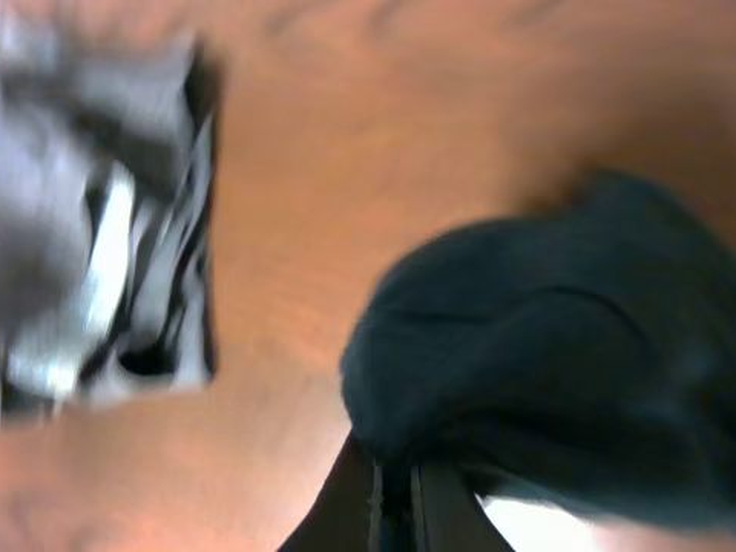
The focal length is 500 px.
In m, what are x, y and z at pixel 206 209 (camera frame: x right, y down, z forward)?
(-0.130, -0.054, 0.410)

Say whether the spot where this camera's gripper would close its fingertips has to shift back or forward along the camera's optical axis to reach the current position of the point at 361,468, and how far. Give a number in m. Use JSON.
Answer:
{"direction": "back", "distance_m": 0.020}

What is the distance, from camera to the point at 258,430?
38.0cm

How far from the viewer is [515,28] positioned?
30.9 centimetres

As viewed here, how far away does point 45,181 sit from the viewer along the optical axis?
0.370m

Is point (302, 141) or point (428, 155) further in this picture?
point (302, 141)

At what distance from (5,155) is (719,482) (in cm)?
50.1

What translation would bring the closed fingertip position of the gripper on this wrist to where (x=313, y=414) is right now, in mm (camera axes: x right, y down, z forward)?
(-43, 65, 264)

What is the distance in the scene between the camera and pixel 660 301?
26.2 centimetres

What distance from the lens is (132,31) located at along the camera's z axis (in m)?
0.464

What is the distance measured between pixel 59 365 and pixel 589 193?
1.267 feet

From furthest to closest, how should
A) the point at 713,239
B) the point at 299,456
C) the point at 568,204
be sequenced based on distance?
the point at 299,456, the point at 568,204, the point at 713,239

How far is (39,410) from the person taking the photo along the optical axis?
40.4cm

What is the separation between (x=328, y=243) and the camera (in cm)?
36.1

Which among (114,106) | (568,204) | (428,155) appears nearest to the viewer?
(568,204)

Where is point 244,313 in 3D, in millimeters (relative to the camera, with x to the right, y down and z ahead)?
(-94, 29, 391)

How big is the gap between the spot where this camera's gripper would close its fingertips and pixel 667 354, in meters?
0.226

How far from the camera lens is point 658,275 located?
263 millimetres

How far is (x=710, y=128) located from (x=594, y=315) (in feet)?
0.393

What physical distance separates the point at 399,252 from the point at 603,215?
0.129m

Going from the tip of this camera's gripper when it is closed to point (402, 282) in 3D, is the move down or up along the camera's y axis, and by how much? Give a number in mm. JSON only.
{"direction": "up", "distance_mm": 30}

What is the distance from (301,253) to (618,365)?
0.735 feet

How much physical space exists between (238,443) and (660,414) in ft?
0.957

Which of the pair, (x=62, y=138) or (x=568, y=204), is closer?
(x=568, y=204)

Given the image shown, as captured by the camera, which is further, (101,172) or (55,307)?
(55,307)

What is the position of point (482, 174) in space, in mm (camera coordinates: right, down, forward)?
(73, -65, 314)

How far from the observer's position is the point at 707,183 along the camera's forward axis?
258 millimetres
